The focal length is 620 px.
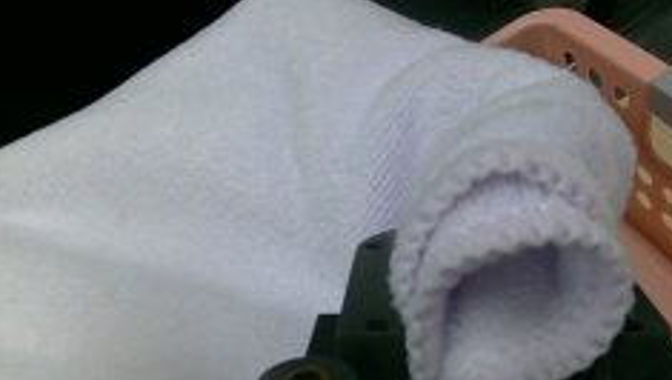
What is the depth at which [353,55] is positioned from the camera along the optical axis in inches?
6.96

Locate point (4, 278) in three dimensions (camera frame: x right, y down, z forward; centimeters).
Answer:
(-7.5, 2.1, 15.3)

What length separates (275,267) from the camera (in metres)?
0.147

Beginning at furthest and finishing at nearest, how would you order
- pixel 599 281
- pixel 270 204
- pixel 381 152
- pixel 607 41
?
pixel 607 41 > pixel 270 204 > pixel 381 152 > pixel 599 281

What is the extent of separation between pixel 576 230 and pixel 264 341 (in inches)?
3.32

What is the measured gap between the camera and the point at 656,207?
0.238m

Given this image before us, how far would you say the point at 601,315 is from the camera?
0.232ft

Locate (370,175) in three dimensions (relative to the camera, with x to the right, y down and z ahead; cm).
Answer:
(0.8, -0.3, 13.9)

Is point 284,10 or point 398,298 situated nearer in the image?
point 398,298

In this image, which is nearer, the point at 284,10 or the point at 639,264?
the point at 284,10

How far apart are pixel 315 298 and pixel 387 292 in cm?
5.5

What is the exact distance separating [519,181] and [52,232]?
0.134 m

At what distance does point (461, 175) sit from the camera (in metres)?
0.074

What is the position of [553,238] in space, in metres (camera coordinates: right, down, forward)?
(0.025, 0.006, 0.069)

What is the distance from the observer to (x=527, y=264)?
0.254ft

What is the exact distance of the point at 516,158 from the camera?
7.2 centimetres

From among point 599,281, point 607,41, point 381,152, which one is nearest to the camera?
point 599,281

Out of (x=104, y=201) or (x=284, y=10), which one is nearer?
(x=104, y=201)

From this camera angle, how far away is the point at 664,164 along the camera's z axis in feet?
0.726

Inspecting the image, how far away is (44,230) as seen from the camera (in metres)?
0.169

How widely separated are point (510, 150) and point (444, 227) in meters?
0.012

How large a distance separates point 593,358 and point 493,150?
2.8 centimetres
